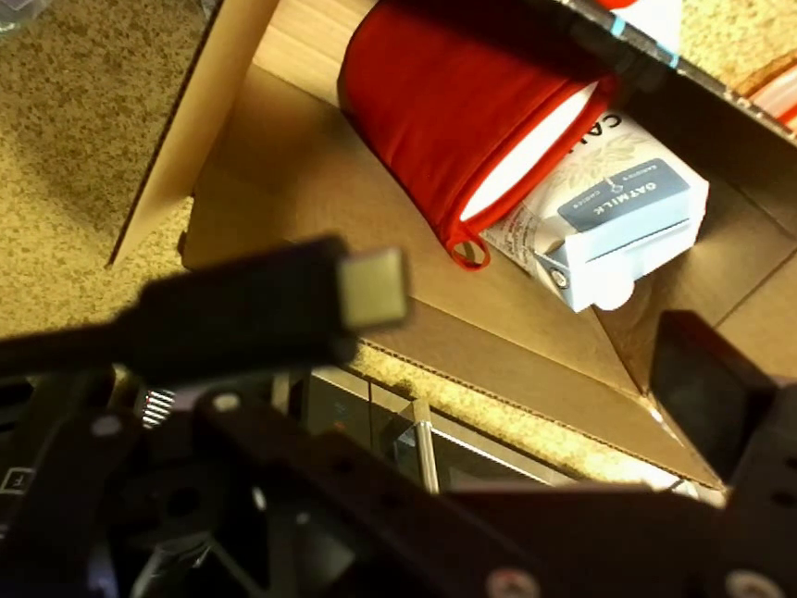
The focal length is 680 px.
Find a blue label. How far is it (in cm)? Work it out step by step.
Location: (630, 189)
Endpoints: (563, 217), (675, 172)
Size in pixels = √((675 − 563)² + (217 − 172)²) = 121 px
Actual size ≈ 7.2 cm
Depth = focal length × actual size / size in pixels = 680 × 7.2 / 121 = 40.5 cm
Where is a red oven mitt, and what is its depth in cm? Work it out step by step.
Location: (474, 94)
Endpoints: (396, 179), (528, 6)
Size in pixels = √((528 − 396)² + (179 − 6)²) = 218 px
Actual size ≈ 14.3 cm
Depth = focal length × actual size / size in pixels = 680 × 14.3 / 218 = 44.6 cm
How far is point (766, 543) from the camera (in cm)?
7.5
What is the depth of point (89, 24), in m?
0.532
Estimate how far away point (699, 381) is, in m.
0.140
